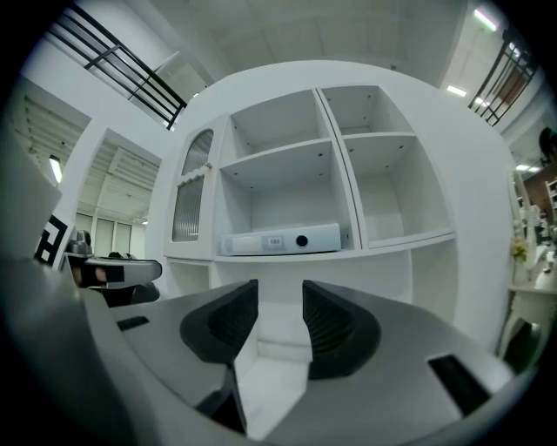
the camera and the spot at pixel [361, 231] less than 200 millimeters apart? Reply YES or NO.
NO
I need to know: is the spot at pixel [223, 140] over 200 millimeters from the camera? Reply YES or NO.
YES
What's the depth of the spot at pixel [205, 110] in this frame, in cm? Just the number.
119.6
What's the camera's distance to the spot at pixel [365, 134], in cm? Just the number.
30.8
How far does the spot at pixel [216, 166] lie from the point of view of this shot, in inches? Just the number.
16.9
